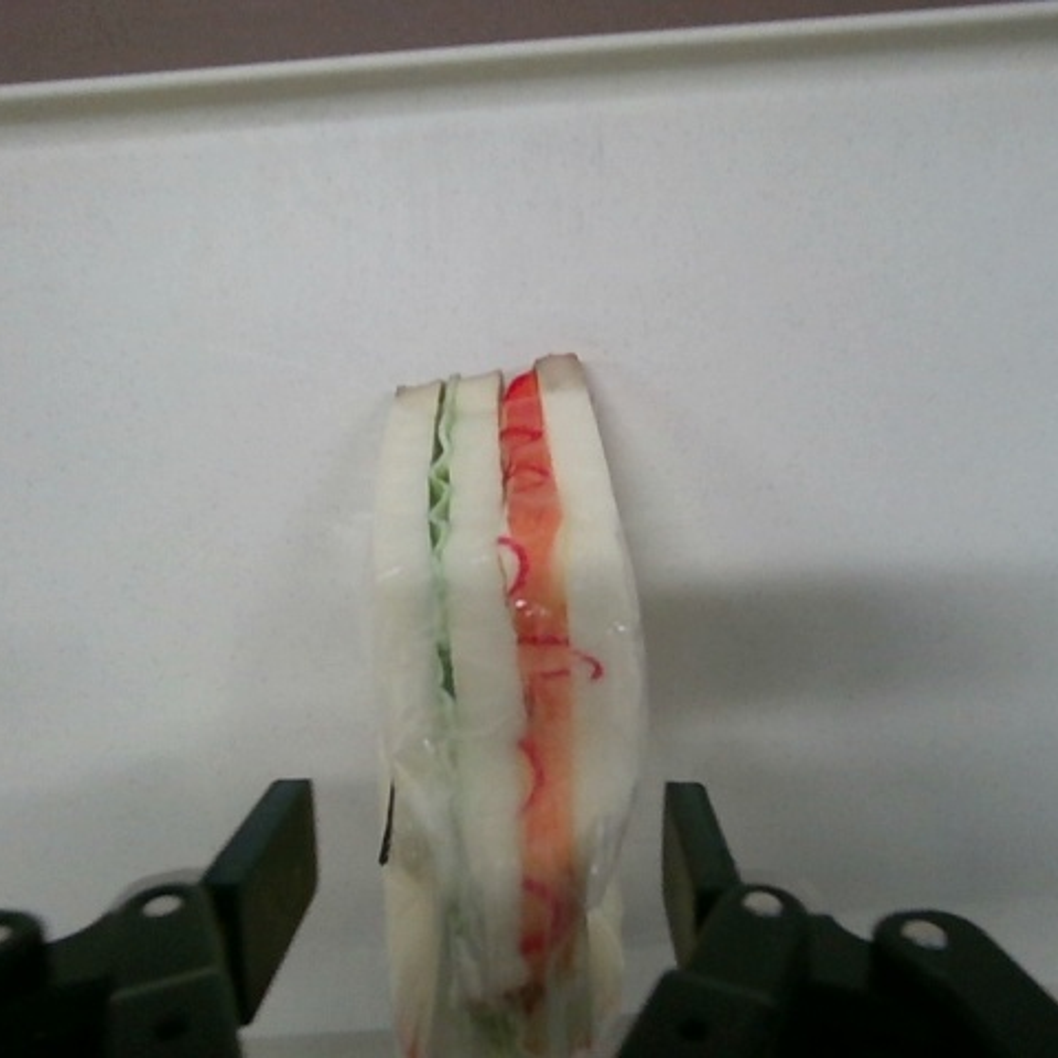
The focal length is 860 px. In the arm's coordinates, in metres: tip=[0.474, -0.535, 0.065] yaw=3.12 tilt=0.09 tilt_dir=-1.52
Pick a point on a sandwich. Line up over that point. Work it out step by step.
Sandwich: at (505, 706)
Spot straight below the gripper: (493, 814)
Gap right in the image ≈ 0.003 m
Gap up in the image ≈ 0.023 m
Image right, in the arm's axes = (cos(yaw), sin(yaw)) = (cos(3.12), sin(3.12)) = (-1.000, 0.022)
Image up, in the arm's axes = (-sin(yaw), cos(yaw)) = (-0.022, -1.000)
Move = gap right × image right + gap up × image up = 0.003 × (-1.000, 0.022) + 0.023 × (-0.022, -1.000) = (-0.004, -0.023) m
Goal = tip + move = (0.474, -0.535) + (-0.004, -0.023) = (0.470, -0.558) m
Distance to move = √((-0.004)² + (-0.023)²) = 0.023 m
Already lined up (within 0.02 m)? 0.023 ≥ 0.02, so no
